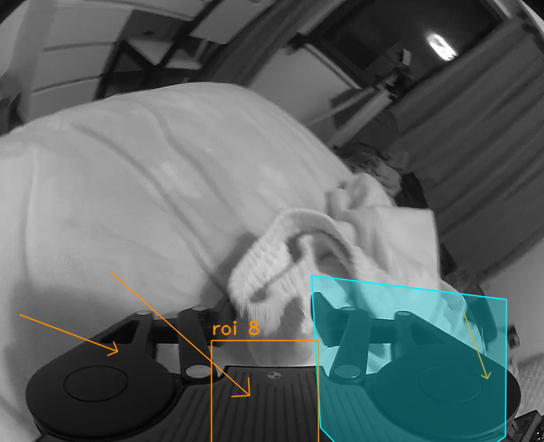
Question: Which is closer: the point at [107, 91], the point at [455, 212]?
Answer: The point at [107, 91] is nearer.

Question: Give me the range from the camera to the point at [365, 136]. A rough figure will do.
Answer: Around 1213mm.

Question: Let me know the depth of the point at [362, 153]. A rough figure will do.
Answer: Somewhere near 1371mm.

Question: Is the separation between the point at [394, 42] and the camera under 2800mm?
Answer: Yep

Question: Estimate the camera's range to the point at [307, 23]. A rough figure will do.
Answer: Its depth is about 1199mm.

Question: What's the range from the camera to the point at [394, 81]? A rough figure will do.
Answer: The camera is 848mm from the point at [394, 81].

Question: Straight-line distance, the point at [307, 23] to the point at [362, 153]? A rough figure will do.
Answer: They're about 962mm apart.

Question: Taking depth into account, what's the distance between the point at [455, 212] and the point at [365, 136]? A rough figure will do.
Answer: About 988mm.

